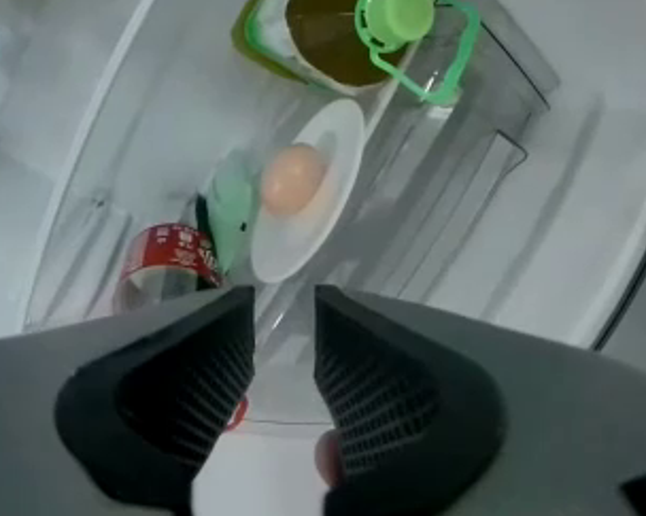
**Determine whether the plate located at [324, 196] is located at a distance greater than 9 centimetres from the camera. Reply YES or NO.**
YES.

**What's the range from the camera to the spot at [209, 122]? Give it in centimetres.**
41.9 centimetres.

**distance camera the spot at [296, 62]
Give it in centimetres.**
17.8 centimetres.

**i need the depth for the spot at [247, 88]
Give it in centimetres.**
40.3 centimetres.

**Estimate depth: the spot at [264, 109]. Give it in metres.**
0.409 metres.

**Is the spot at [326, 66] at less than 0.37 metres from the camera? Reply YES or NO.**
YES.

